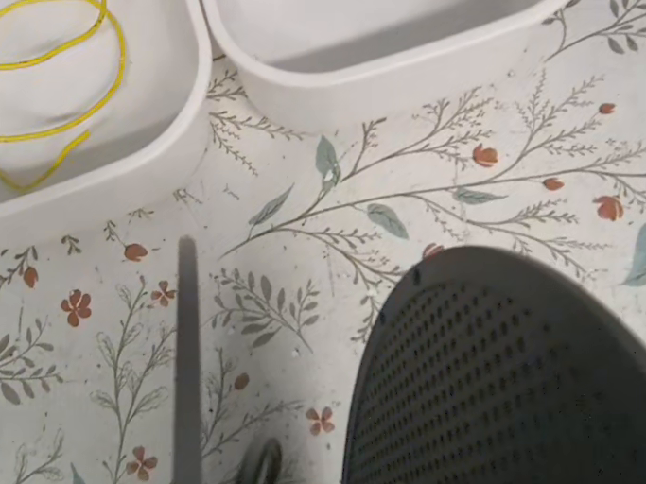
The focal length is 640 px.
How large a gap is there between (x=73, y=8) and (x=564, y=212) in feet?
0.914

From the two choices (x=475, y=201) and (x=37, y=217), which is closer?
(x=37, y=217)

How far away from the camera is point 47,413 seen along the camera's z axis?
0.934 feet

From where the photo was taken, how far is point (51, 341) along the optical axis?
296 mm

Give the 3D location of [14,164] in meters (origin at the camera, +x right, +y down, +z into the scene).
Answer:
(-0.169, -0.040, 0.323)

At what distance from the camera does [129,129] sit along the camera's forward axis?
0.328 metres

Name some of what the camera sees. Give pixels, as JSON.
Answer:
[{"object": "loose yellow wire coil", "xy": [3, 12]}]

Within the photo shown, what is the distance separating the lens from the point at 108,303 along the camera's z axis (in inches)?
11.91

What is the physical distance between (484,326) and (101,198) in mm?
188

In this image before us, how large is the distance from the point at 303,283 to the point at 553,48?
16.5 cm

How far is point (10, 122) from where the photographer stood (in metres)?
0.331

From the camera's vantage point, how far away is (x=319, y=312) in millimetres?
303

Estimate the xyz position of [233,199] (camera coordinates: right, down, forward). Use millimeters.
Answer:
(-48, -20, 321)

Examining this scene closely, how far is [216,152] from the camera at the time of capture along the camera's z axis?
329 millimetres

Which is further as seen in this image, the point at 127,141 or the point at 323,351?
the point at 127,141

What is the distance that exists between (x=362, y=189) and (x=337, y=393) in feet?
0.307

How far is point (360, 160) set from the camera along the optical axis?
328mm

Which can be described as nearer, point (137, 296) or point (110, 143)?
point (137, 296)
